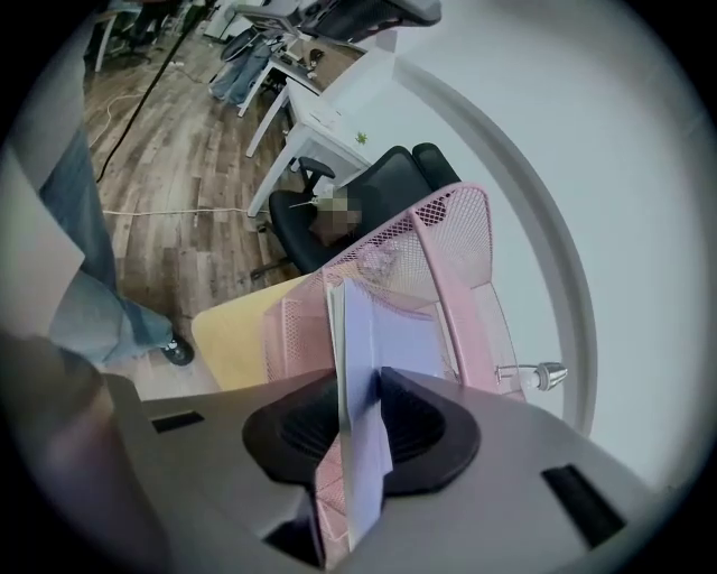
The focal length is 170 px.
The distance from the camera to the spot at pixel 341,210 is 0.742 metres.
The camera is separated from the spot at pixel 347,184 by 0.989 metres.
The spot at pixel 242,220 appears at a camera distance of 1.007 metres.
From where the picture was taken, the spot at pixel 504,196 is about 0.680 metres away.
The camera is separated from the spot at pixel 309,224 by 0.829 metres.
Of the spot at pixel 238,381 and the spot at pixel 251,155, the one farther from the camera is the spot at pixel 251,155.
